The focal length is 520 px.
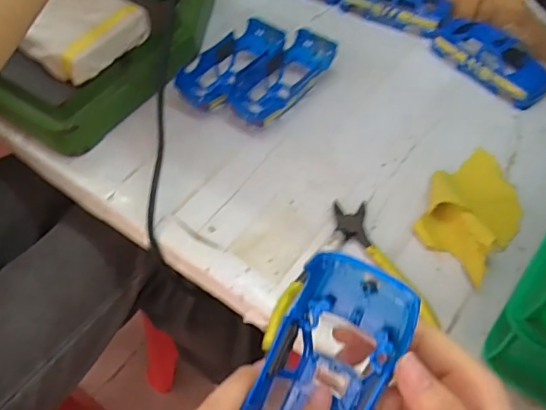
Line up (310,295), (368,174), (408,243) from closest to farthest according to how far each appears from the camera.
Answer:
(310,295) → (408,243) → (368,174)

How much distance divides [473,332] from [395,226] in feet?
0.35

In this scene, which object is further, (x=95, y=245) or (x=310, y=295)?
(x=95, y=245)

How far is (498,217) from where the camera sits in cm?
43.4

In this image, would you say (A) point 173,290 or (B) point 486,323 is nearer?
(B) point 486,323

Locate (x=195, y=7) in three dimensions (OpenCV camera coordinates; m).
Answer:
(-0.088, -0.225, 0.594)

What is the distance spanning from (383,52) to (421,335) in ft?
1.37

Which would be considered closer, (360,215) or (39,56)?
(360,215)

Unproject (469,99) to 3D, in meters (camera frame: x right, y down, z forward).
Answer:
(0.201, -0.108, 0.537)

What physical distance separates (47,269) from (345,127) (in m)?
0.34

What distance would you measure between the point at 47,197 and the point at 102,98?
0.541ft

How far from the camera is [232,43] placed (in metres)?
0.56

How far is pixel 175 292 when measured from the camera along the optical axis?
2.071 feet

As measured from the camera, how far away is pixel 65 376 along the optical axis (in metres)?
0.54

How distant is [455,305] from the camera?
16.19 inches

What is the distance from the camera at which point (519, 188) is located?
0.47 metres

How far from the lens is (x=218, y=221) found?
0.47 m

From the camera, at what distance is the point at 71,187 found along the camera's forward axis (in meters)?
0.51

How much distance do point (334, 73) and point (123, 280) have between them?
31.7 centimetres

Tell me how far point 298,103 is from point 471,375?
0.36 meters

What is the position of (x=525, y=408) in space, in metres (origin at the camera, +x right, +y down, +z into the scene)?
(0.179, 0.144, 0.371)

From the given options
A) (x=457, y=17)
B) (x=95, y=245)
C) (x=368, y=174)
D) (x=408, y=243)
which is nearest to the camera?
(x=408, y=243)

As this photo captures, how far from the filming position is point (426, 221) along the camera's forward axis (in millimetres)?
446
